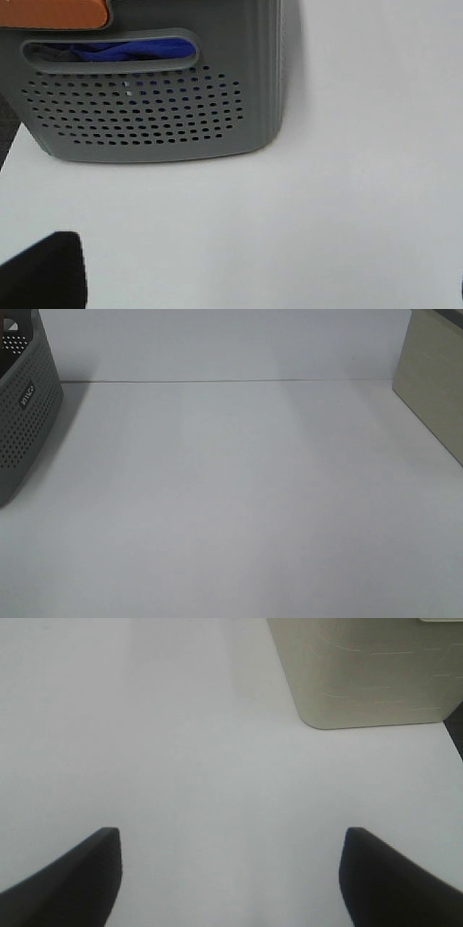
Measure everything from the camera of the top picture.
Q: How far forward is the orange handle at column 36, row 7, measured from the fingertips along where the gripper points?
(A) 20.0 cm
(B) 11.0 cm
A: A
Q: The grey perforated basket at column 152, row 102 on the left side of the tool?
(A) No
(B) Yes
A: B
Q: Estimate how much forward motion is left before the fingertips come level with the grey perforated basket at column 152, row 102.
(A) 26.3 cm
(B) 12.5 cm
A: A
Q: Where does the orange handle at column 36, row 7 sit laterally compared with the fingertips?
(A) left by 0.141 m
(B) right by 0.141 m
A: A
